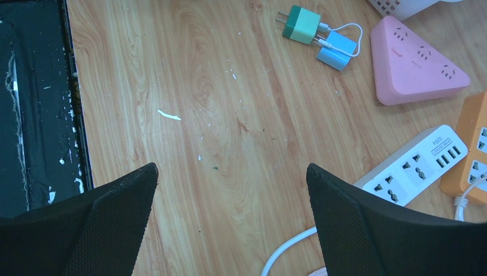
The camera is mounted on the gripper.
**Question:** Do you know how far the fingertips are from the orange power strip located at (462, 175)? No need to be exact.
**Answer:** 13 inches

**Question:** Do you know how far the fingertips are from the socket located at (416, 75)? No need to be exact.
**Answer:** 12 inches

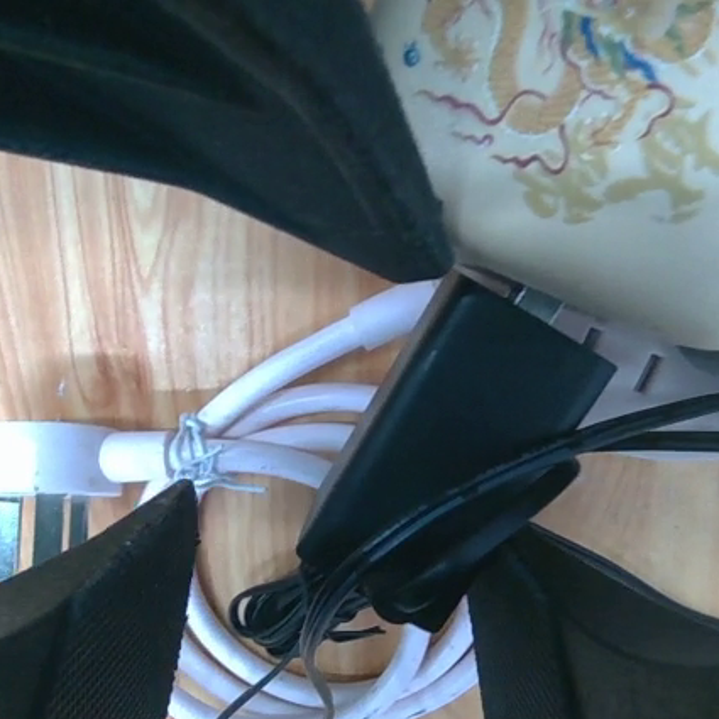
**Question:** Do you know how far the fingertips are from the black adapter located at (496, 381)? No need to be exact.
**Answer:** 2 inches

